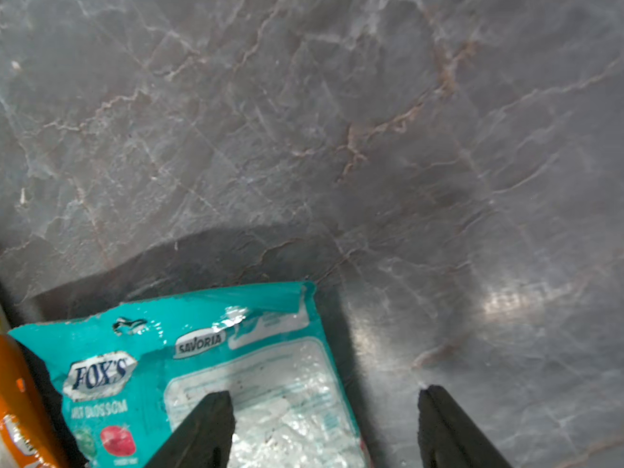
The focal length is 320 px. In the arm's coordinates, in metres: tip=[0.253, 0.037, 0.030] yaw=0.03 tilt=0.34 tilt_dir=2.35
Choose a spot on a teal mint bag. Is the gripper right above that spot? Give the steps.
Teal mint bag: at (136, 363)
Where the gripper would land: (332, 397)
Error right in the image ≈ -0.074 m
Error up in the image ≈ 0.001 m
Image right, in the arm's axes = (cos(yaw), sin(yaw)) = (cos(0.03), sin(0.03)) = (1.000, 0.030)
Image up, in the arm's axes = (-sin(yaw), cos(yaw)) = (-0.030, 1.000)
Move = error right × image right + error up × image up = -0.074 × (1.000, 0.030) + 0.001 × (-0.030, 1.000) = (-0.074, -0.001) m
New position = tip + move = (0.253, 0.037) + (-0.074, -0.001) = (0.179, 0.036) m
Distance to move = √((-0.074)² + (-0.001)²) = 0.074 m
Lined up (within 0.02 m)? 0.074 ≥ 0.02, so no
